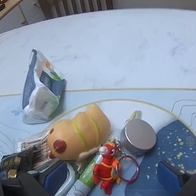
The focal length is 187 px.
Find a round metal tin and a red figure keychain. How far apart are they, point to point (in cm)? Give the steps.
Round metal tin: pixel (138, 136), depth: about 20.3 cm
Red figure keychain: pixel (106, 169), depth: about 18.3 cm
Offset across the image: about 4.8 cm
Depth offset = 20.3 - 18.3 = 2.0 cm
Total distance = sqrt(offset across the image^2 + depth offset^2) = sqrt(4.8^2 + 2.0^2) = 5.2 cm
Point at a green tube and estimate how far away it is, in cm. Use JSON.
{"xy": [79, 187], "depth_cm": 18.6}
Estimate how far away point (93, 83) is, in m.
0.294
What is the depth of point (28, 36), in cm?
45.6
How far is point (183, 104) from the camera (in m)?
0.245
